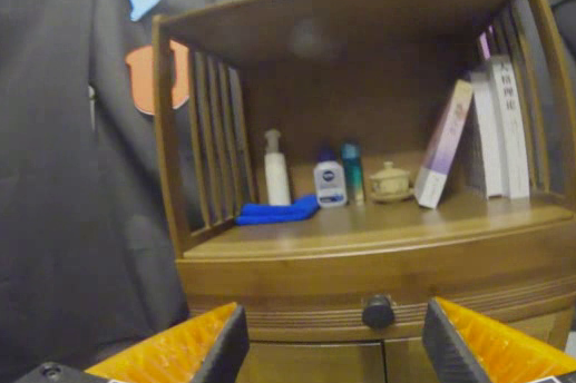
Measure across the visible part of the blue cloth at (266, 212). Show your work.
Actual size ≈ 15.0 cm
Opposite edges: (238, 217), (317, 205)
Size in pixels = √((317 − 238)² + (217 − 205)²) = 80 px
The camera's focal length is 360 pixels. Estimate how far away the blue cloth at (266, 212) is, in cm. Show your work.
Distance = focal length × actual size ÷ size in pixels = 360 × 15.0 ÷ 80 = 67.5 cm
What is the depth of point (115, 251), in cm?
107.1
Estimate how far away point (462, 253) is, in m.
0.398
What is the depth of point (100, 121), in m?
1.088
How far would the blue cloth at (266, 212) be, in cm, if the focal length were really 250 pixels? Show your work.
Distance = focal length × actual size ÷ size in pixels = 250 × 15.0 ÷ 80 = 46.9 cm
